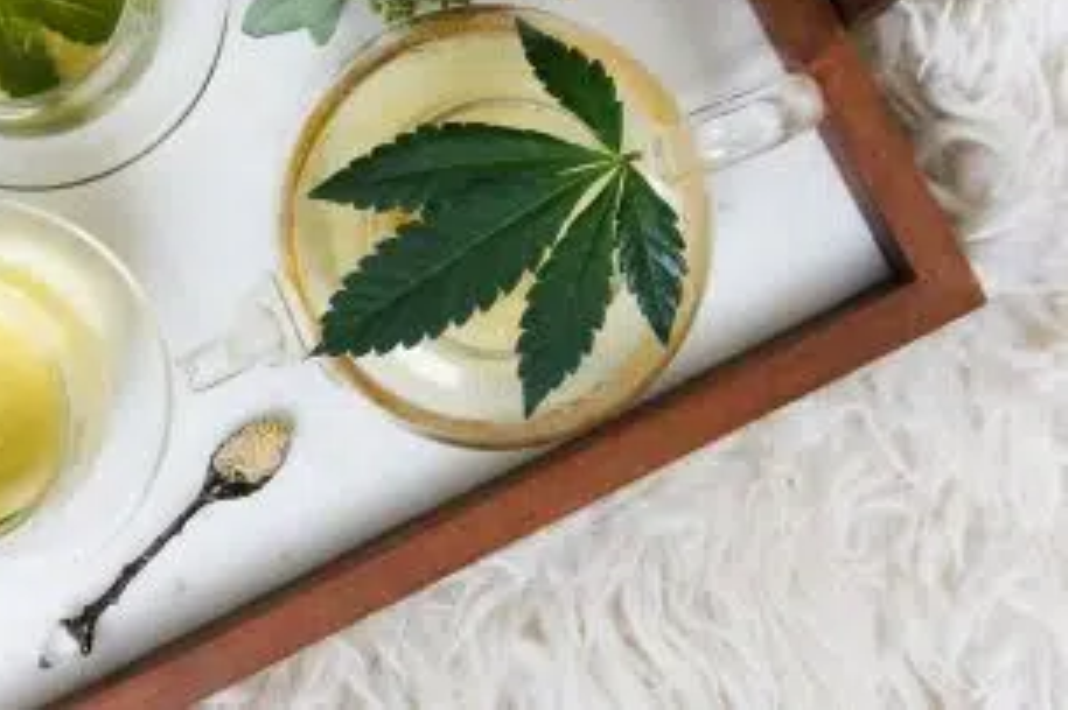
Q1. How far away from the viewer does the silver teaspoon sit?
A1. About 4.1 ft

Q2. what depth is the glass saucer at (131, 61) at
A2. About 4.0 ft

Q3. Distance of the silver teaspoon at (218, 487) relative to the glass saucer at (131, 61)?
A3. About 0.5 ft

Q4. what is distance of the surface at (418, 190) to the camera
A4. About 3.8 ft

Q5. Checking: how far is the surface at (817, 61) from my camera right now?
A5. About 4.1 ft

Q6. Find the depth of the surface at (908, 414).
A6. About 4.2 ft

Q7. Distance between the surface at (817, 61) and the surface at (418, 190) please
A7. About 0.6 ft

Q8. How far into the scene is the surface at (1017, 278), counting from the camera?
A8. About 4.2 ft

